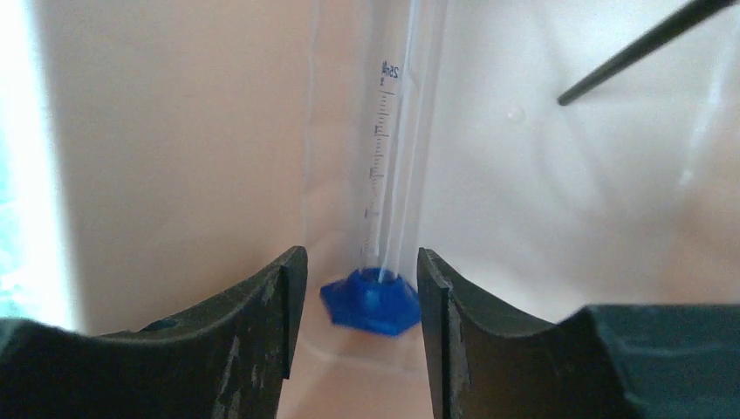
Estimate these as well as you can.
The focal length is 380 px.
how far left-right is the thin black rod seen at <643, 45> relative to the hand
Report lengths in cm.
7.9 right
In the direction the gripper is pointing, how far off is the thin black rod seen at <643, 45>, in cm? Number only.
1.8
